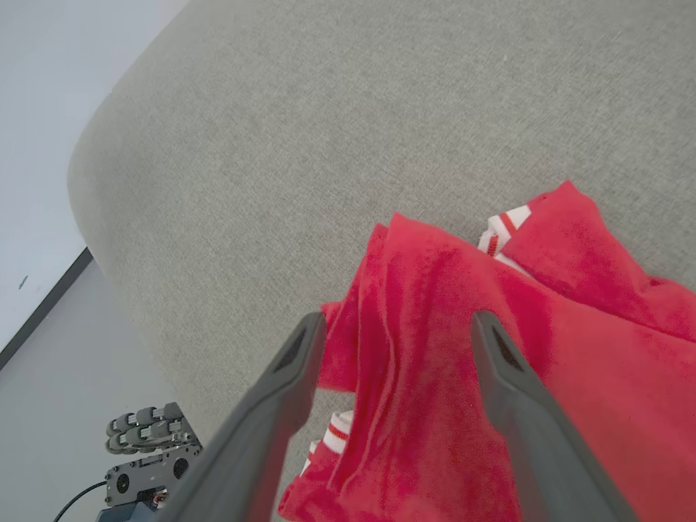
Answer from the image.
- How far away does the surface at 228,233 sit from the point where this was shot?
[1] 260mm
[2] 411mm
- 1
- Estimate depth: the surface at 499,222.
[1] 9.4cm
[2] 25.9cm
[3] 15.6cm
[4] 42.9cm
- 3
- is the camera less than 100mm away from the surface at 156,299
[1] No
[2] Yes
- 1
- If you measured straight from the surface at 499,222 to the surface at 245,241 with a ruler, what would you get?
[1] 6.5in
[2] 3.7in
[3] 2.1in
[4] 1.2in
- 1
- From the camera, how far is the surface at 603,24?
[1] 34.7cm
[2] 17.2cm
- 2
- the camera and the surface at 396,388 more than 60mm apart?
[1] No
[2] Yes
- 2
